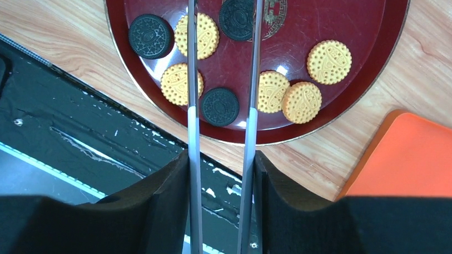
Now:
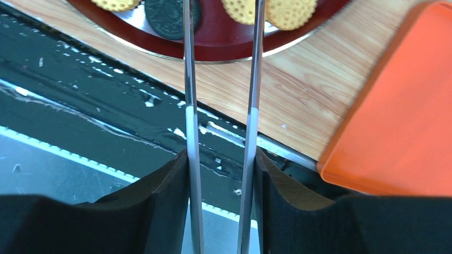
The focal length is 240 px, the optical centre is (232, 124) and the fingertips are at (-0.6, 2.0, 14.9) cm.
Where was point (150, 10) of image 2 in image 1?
[205, 106]
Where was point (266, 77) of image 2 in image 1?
[282, 154]
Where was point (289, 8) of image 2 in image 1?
[300, 110]
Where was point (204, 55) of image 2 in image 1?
[234, 136]
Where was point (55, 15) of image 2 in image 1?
[135, 103]
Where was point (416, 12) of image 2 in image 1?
[393, 116]
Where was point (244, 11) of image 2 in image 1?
[268, 105]
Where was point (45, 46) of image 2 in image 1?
[122, 122]
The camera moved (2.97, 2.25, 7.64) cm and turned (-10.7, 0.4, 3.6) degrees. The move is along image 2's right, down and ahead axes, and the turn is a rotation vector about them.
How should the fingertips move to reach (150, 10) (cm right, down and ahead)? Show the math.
In image 1: (205, 106)
Lens distortion: small
With the camera's turn undone = (205, 106) rotated by (10.7, -0.4, -3.6) degrees = (200, 62)
Parallax in y = 62 - 10 = 52 px
Pixels from centre = 62 - 124 = -62 px
Depth = (focal length × move down - pixels from centre × move ahead) / parallax = (240 × 2.25 - (-62) × 7.64) / 52 = (540 - (-473.68)) / 52 = 1013.68 / 52 = 19.5 cm
Right of the camera ≈ -6.7 cm
Down from the camera ≈ -9.4 cm
From the fingertips = (right, down, depth) - fingertips = (-6.7, -9.4, 19.5) - (-0.6, 2.0, 14.9) = (-6.1, -11.4, 4.6) cm
Is that point where the fingertips would close? no
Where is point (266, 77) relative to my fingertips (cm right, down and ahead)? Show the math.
In image 1: (282, 154)
Lens distortion: small
With the camera's turn undone = (282, 154) rotated by (10.7, -0.4, -3.6) degrees = (280, 106)
Parallax in y = 106 - 77 = 29 px
Pixels from centre = 106 - 124 = -18 px
Depth = (focal length × move down - pixels from centre × move ahead) / parallax = (240 × 2.25 - (-18) × 7.64) / 29 = (540 - (-137.52)) / 29 = 677.52 / 29 = 23.4 cm
Right of the camera = (x - centre x) × depth / focal length = (266 - 232) × 23.4 / 240 = 3.3 cm
Down from the camera = (y - centre y) × depth / focal length = (77 - 124) × 23.4 / 240 = -4.6 cm
From the fingertips = (right, down, depth) - fingertips = (3.3, -4.6, 23.4) - (-0.6, 2.0, 14.9) = (3.9, -6.6, 8.5) cm
Is that point where the fingertips would close? no
